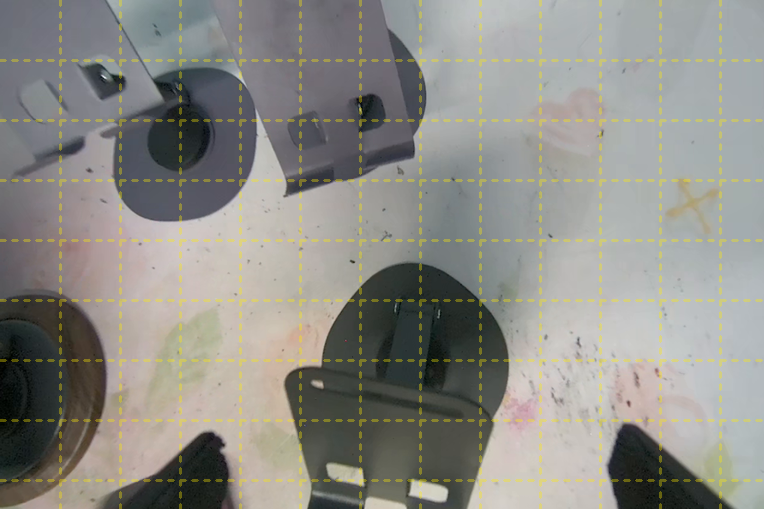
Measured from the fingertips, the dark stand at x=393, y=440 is 0.033 meters away.
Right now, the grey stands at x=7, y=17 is 0.193 meters from the gripper tips.
